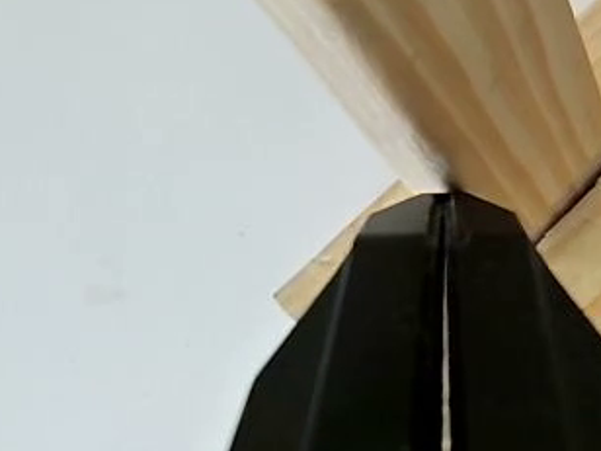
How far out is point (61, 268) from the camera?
17.0 centimetres

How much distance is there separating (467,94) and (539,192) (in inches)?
1.31

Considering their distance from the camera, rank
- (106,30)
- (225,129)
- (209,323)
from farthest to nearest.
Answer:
(106,30) > (225,129) > (209,323)

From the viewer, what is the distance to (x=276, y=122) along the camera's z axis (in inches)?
6.57

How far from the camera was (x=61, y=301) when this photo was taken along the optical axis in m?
0.16

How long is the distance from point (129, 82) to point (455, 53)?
0.14 meters

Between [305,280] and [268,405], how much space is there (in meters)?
0.08

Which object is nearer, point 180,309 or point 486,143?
point 486,143

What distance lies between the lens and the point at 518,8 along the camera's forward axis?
0.09 m

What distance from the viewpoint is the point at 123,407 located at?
0.14m

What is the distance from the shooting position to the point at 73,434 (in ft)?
0.48

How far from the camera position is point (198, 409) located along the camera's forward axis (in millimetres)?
136

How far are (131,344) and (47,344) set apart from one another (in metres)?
0.02

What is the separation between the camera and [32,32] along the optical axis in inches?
9.16

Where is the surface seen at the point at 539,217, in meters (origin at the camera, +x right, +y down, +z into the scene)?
(0.050, -0.001, 0.117)

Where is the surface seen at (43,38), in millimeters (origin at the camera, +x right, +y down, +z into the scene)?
(-88, -67, 229)

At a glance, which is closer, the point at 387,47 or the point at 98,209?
the point at 387,47

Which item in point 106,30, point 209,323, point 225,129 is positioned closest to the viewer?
point 209,323

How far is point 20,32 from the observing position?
0.771 ft

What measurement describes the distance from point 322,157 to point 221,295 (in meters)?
0.04

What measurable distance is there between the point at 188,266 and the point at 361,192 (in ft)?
0.15

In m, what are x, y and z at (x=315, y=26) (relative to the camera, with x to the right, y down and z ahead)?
(0.002, -0.027, 0.080)
